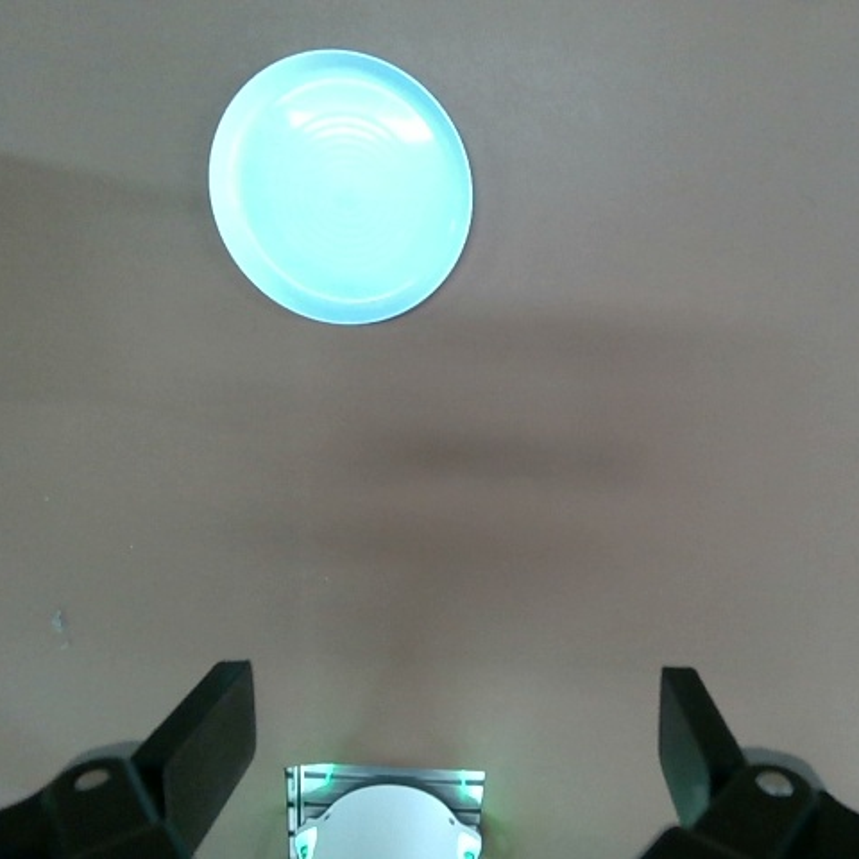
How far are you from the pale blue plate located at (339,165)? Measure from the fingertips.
43.4 centimetres
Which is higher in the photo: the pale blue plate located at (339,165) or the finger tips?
the pale blue plate located at (339,165)
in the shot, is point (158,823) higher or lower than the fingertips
lower
